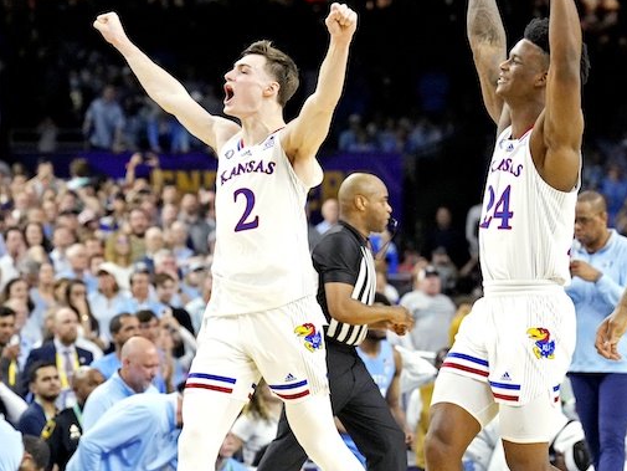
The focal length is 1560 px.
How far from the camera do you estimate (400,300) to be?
55.7 feet

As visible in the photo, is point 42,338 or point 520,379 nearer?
point 520,379

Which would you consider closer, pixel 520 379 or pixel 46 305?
pixel 520 379

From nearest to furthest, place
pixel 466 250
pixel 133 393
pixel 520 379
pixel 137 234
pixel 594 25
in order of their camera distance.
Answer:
pixel 520 379, pixel 133 393, pixel 137 234, pixel 466 250, pixel 594 25

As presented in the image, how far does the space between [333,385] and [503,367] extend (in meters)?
1.63

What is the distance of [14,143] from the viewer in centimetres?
2337

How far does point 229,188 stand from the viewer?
23.3 ft

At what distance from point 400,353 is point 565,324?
16.3 ft

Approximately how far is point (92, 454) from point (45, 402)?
5.37ft

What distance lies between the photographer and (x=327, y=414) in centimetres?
702

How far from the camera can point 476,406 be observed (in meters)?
6.68

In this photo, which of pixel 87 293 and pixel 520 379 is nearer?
pixel 520 379

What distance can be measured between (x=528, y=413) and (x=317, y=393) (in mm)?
982

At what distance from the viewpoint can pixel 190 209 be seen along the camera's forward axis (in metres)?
17.8

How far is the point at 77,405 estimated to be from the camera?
11.0 metres

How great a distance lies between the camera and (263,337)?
22.8 feet

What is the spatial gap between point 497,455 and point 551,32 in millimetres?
4984

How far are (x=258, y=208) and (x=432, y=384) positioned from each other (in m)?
5.29

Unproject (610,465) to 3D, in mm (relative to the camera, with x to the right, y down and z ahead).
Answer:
(1711, 1325, 8971)

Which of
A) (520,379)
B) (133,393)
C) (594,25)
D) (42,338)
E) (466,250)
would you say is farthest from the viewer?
(594,25)

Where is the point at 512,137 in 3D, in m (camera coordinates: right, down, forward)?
(0.88, -0.44, 6.91)

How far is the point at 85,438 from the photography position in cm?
982

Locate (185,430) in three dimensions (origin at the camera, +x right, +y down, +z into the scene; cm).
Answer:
(-55, 83, 674)
